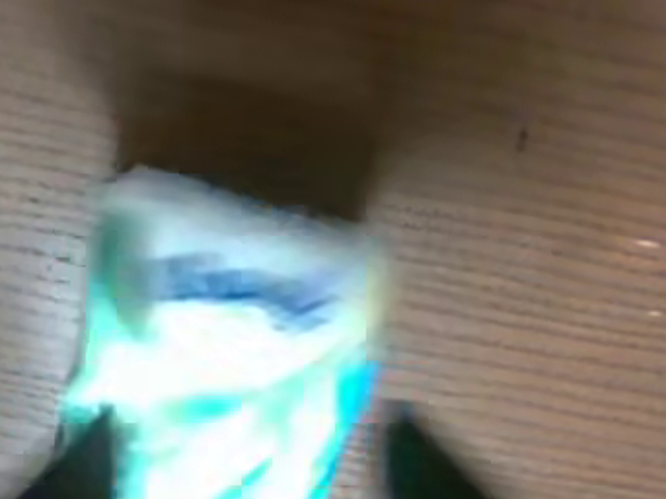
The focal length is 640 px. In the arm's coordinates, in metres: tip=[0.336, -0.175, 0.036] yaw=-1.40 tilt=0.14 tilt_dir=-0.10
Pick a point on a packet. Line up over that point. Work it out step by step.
Packet: at (232, 371)
Going straight down, the gripper lands at: (238, 381)
Gap right in the picture: about -0.001 m
Gap up in the picture: about 0.002 m
Picture right, in the arm's axes = (cos(yaw), sin(yaw)) = (cos(-1.40), sin(-1.40)) = (0.170, -0.985)
Picture up, in the arm's axes = (-sin(yaw), cos(yaw)) = (0.985, 0.170)
Move = gap right * picture right + gap up * picture up = -0.001 * (0.170, -0.985) + 0.002 * (0.985, 0.170) = (0.002, 0.001) m
New position = tip + move = (0.336, -0.175) + (0.002, 0.001) = (0.338, -0.174) m
Distance to move = sqrt(0.002^2 + 0.001^2) = 0.002 m
Lined up already (within 0.02 m)? 0.002 < 0.02, so yes
